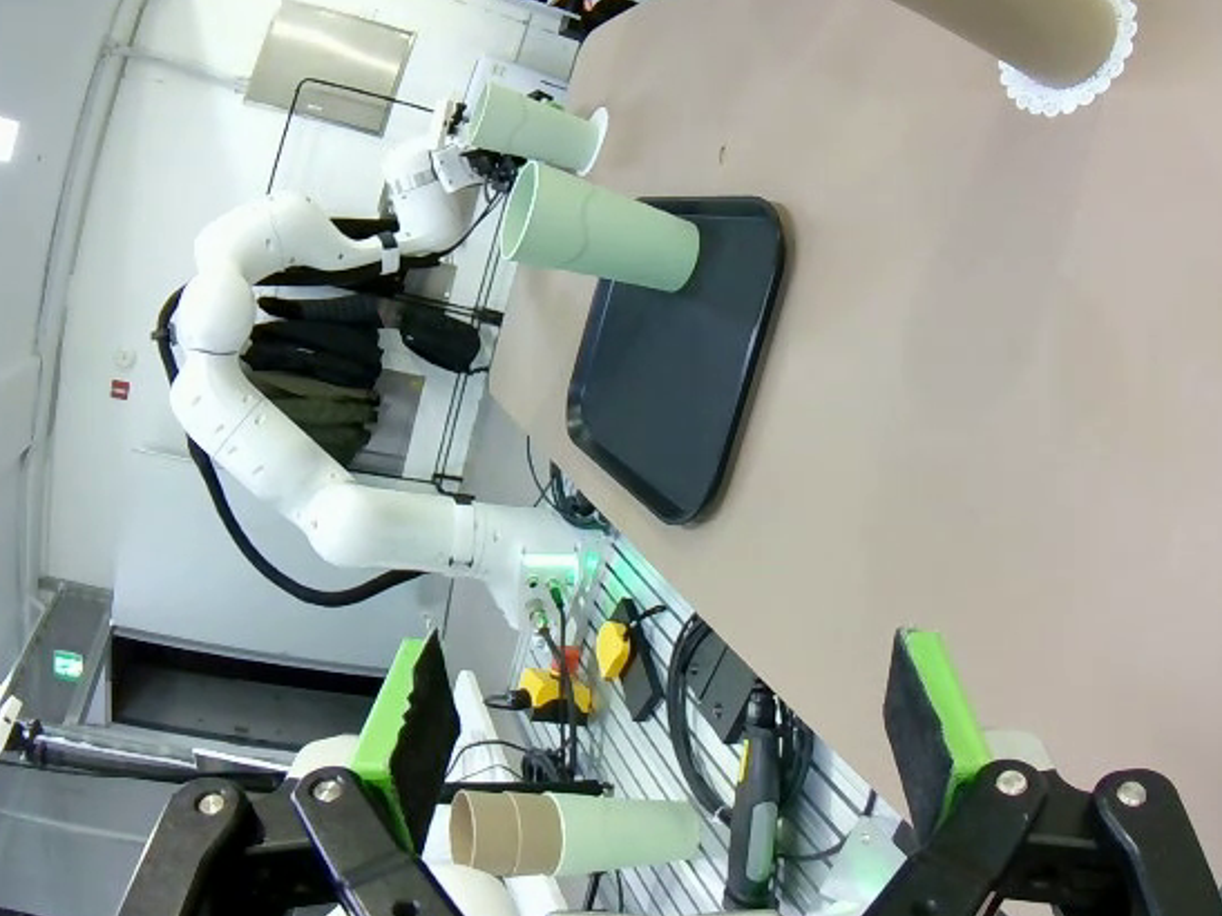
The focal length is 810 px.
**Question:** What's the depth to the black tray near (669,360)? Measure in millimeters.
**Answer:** 712

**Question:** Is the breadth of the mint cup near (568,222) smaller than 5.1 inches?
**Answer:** yes

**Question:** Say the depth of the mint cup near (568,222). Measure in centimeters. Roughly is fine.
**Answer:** 63

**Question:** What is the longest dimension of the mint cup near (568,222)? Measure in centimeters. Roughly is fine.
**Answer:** 17

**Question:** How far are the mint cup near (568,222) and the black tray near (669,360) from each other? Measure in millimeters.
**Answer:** 156

